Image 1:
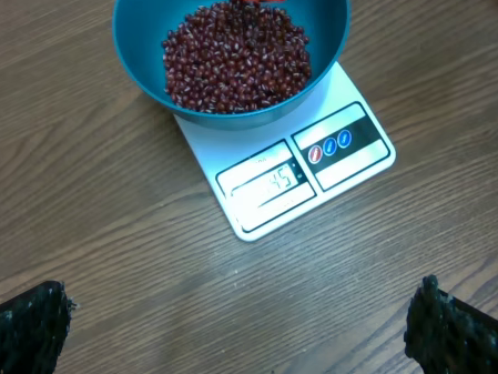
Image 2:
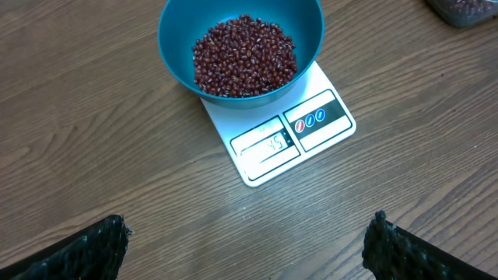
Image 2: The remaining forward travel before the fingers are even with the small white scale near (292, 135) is 20.4 centimetres.
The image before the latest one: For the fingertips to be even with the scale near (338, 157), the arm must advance 21.0 centimetres.
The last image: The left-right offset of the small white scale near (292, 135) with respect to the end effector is 5.1 centimetres to the right.
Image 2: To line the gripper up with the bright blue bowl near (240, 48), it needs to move 1.1 centimetres to the left.
